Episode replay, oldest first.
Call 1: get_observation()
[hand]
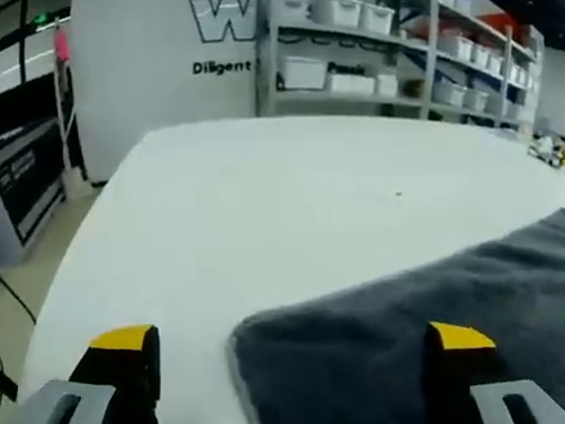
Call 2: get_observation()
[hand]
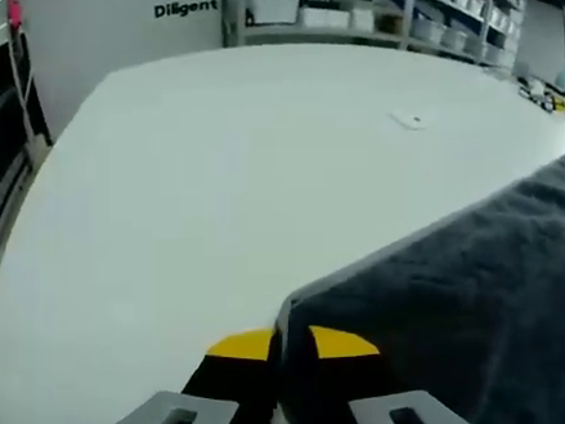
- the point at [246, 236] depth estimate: 16.9 cm
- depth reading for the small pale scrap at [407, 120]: 31.6 cm
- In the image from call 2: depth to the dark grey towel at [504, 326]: 10.3 cm
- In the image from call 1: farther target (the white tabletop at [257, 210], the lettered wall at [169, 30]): the lettered wall
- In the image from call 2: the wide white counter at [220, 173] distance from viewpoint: 21.8 cm
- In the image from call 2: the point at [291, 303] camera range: 12.6 cm
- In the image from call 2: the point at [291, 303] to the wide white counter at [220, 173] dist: 13.1 cm
